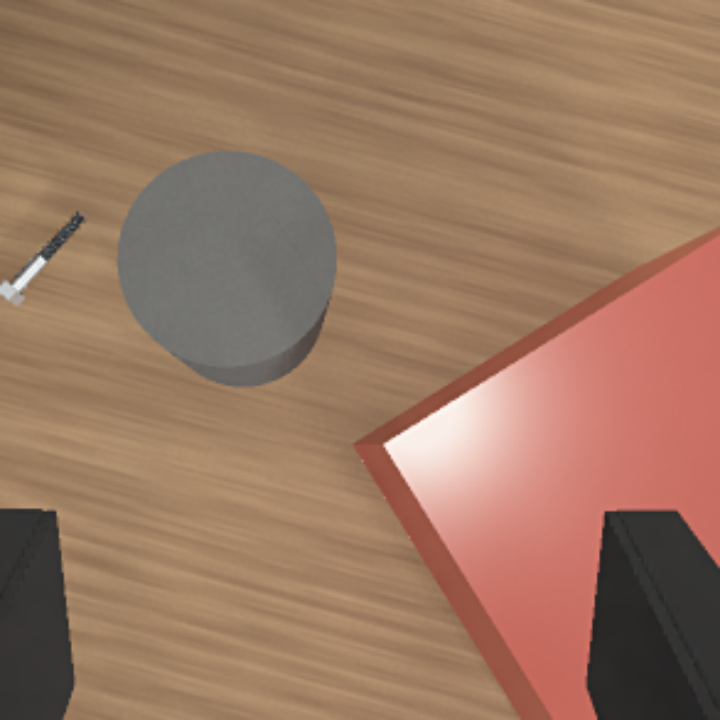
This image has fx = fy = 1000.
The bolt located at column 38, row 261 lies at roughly 181 mm from the camera.
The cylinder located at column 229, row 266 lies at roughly 138 mm from the camera.
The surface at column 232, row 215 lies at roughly 138 mm from the camera.
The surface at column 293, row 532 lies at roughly 185 mm from the camera.
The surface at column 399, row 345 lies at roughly 189 mm from the camera.
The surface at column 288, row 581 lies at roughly 184 mm from the camera.
